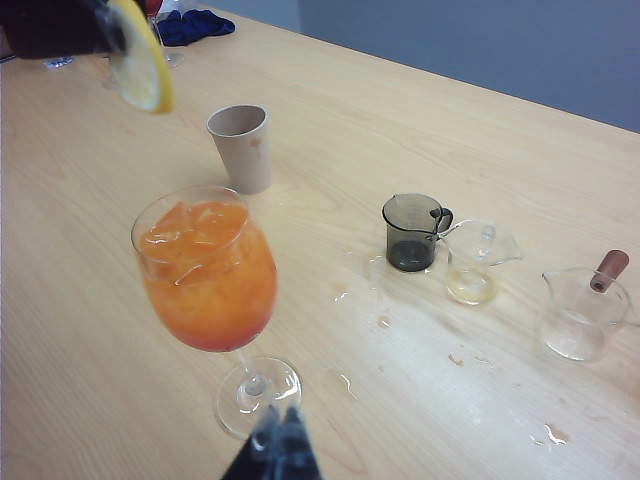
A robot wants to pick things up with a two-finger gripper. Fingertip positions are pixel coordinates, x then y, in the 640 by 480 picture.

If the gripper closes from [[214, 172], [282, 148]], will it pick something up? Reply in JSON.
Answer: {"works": false, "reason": "slips"}

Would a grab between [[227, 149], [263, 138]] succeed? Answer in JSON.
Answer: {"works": false, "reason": "too_narrow"}

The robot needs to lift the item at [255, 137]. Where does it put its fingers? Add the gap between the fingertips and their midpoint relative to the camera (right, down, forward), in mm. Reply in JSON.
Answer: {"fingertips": [[205, 146], [277, 132]], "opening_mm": 90, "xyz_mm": [-104, -123, 566]}

